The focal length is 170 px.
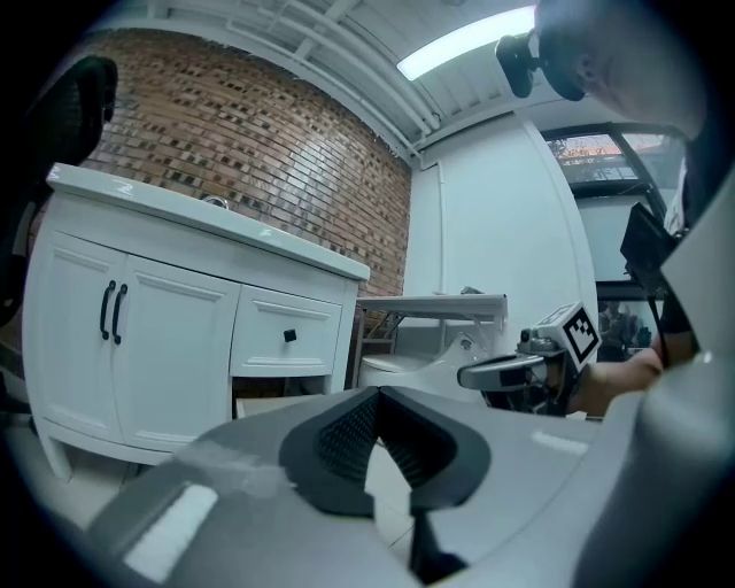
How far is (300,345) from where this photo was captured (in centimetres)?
45.2

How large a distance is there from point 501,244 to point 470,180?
64.9 cm

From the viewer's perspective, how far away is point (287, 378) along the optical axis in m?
0.757

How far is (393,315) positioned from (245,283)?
0.999 metres

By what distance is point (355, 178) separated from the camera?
114.2 centimetres

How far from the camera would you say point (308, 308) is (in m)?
0.467

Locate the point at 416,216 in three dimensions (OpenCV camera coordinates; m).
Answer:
(0.433, -0.738, 1.501)

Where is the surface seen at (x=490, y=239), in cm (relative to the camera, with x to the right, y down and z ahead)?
(83.3, -38.7, 102.1)

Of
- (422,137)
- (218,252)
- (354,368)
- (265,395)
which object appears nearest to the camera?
(218,252)

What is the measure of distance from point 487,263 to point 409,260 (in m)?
0.638

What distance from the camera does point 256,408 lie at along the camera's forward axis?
373mm

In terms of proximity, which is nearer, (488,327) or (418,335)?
(488,327)

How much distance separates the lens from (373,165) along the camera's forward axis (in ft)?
4.153

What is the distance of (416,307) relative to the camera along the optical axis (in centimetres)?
77.1

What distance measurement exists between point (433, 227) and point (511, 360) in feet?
4.543

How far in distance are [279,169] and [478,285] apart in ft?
4.642

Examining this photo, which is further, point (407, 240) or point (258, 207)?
point (407, 240)

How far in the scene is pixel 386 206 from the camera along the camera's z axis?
1.347 m

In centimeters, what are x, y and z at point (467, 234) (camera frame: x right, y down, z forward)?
(72.3, -44.9, 114.1)

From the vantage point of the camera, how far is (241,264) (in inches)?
14.03

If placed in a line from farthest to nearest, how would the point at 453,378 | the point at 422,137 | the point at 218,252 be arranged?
the point at 422,137 > the point at 453,378 > the point at 218,252

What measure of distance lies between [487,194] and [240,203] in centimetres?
161.2

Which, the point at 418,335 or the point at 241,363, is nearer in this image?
the point at 241,363
